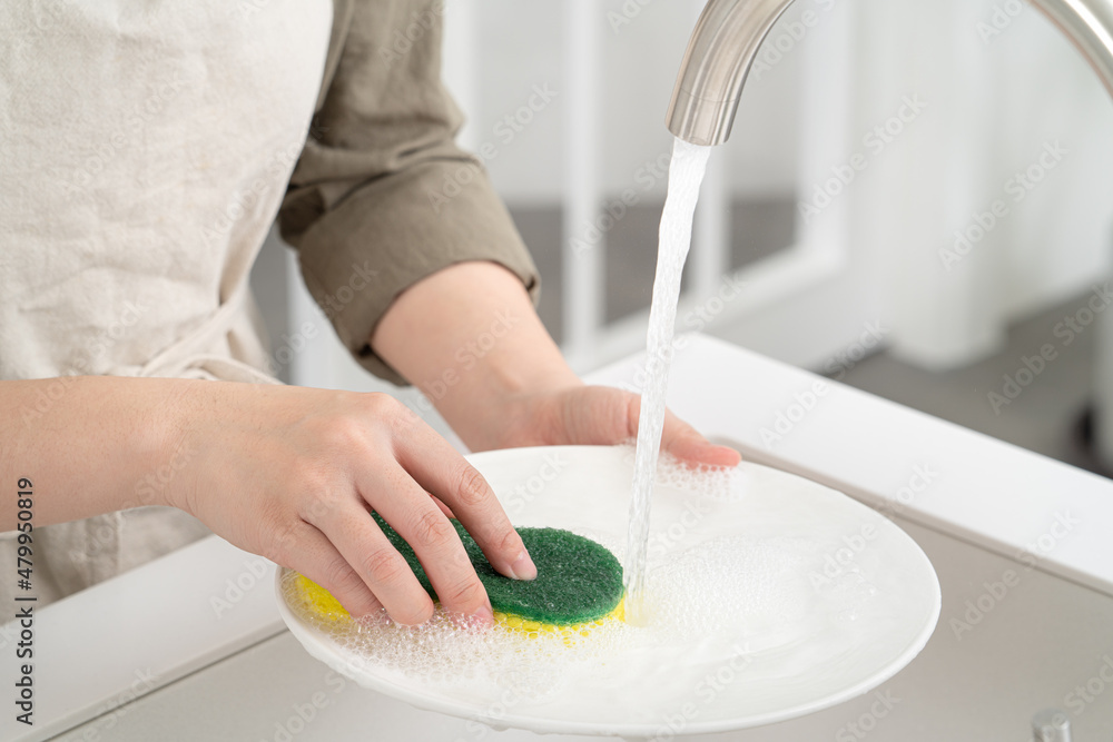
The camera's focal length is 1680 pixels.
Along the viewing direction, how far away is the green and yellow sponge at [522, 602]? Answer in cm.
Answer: Close to 63.8 centimetres.
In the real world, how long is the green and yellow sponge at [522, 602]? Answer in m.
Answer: around 0.125 metres
